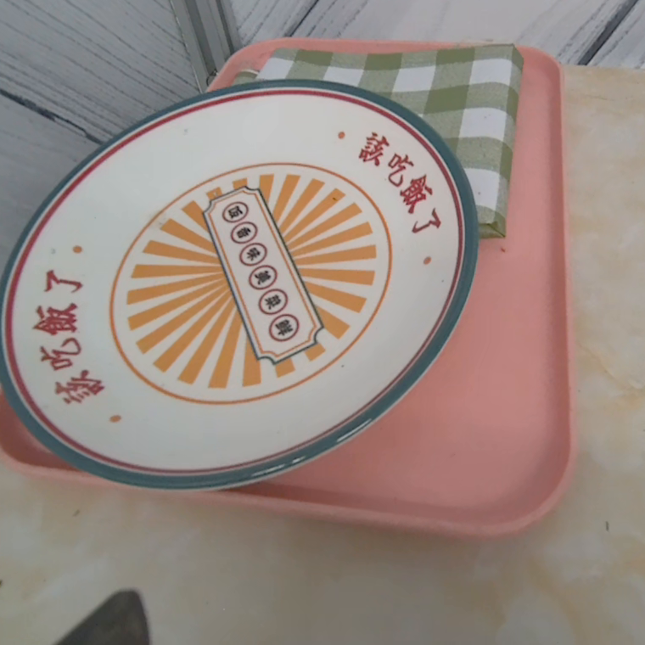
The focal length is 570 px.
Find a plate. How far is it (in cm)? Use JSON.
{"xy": [237, 280], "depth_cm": 25.1}
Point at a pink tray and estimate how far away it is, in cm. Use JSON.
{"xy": [463, 463], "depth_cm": 20.4}
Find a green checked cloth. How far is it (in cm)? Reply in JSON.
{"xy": [452, 86], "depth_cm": 33.6}
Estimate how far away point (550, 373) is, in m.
0.225
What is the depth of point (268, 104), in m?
0.303
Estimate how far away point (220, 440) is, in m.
0.201
